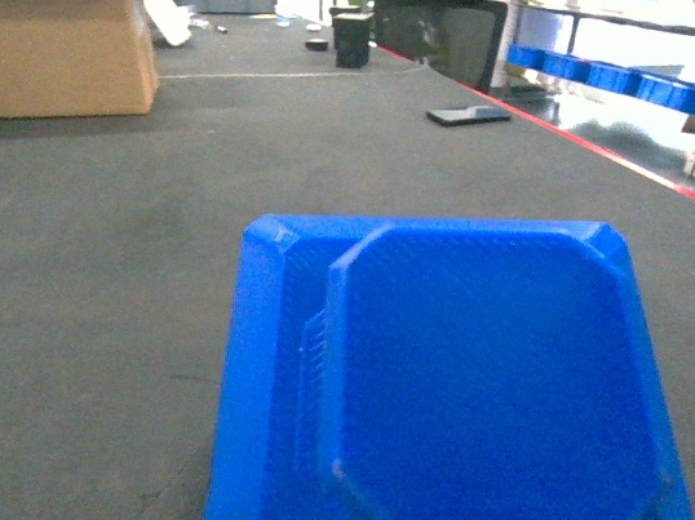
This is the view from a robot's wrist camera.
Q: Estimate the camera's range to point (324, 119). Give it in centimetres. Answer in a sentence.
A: From the look of it, point (324, 119) is 104.2 centimeters from the camera.
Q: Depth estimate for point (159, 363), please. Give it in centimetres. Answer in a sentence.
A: From the look of it, point (159, 363) is 41.5 centimeters from the camera.
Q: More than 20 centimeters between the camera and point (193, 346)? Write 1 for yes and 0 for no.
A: 1
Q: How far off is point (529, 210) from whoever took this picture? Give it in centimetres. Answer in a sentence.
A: The z-distance from the camera to point (529, 210) is 69.5 centimeters.
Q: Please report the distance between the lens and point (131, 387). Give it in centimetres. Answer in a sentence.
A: The distance from the camera to point (131, 387) is 39.2 centimeters.
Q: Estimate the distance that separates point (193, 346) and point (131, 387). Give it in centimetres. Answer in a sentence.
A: In the real scene, point (193, 346) and point (131, 387) are separated by 5.9 centimeters, point to point.
